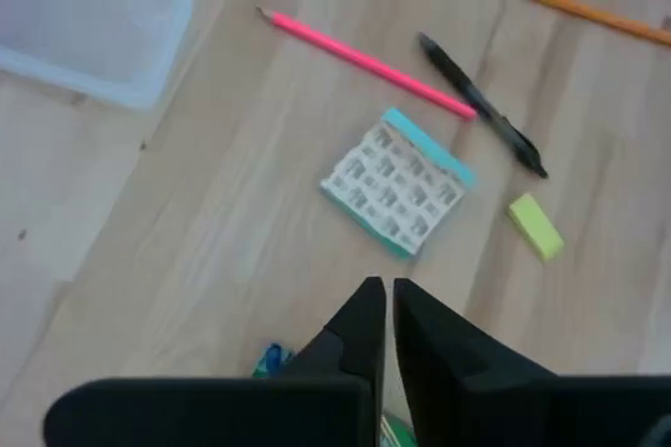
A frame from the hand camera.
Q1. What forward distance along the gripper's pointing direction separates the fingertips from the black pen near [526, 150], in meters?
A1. 0.194 meters

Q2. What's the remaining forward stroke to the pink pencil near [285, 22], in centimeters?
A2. 21.2 centimeters

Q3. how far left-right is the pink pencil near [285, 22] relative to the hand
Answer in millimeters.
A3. 58 millimeters left

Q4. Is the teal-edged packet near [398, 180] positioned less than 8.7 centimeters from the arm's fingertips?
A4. No

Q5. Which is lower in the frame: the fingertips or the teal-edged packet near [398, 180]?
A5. The fingertips

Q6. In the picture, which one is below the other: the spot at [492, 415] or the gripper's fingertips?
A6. The spot at [492, 415]

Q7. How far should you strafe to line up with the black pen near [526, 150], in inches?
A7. 4.5 inches right

